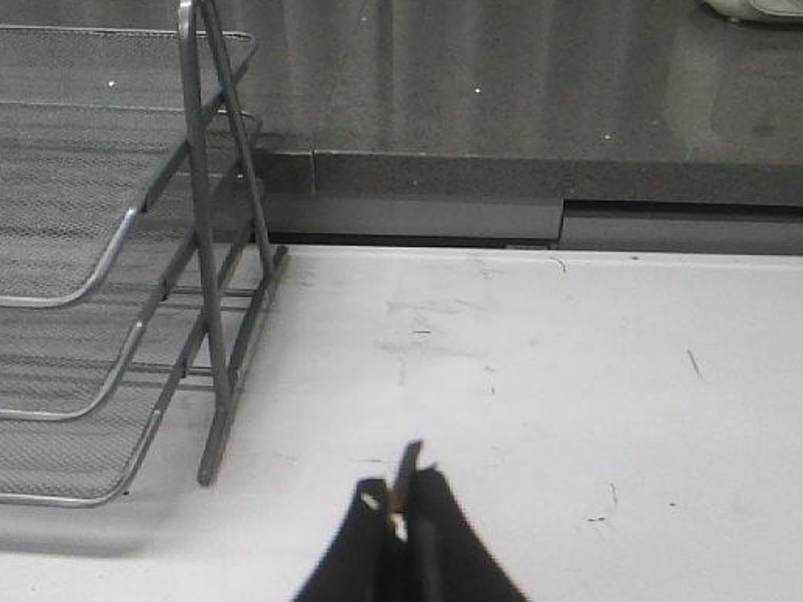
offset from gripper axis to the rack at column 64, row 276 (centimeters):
left: 16.9, down: 4.2
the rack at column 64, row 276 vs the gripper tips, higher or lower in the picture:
higher
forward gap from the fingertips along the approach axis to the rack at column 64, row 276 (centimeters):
27.3
